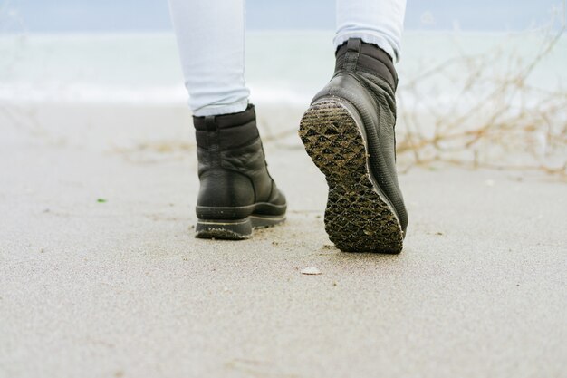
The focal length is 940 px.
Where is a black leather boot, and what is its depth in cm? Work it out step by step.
Location: (359, 150)
Edges: (351, 38), (366, 250)
Apparent size = √((366 − 351)² + (250 − 38)²) = 213 px
Physical size ≈ 25.9 cm
Depth = focal length × physical size / apparent size = 940 × 25.9 / 213 = 114.3 cm
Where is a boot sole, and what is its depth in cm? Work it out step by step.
Location: (350, 179)
Edges: (321, 100), (375, 250)
Apparent size = √((375 − 321)² + (250 − 100)²) = 159 px
Physical size ≈ 19.2 cm
Depth = focal length × physical size / apparent size = 940 × 19.2 / 159 = 113.5 cm
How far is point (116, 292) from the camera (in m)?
1.079
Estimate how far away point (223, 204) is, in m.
1.312
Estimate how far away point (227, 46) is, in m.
1.241
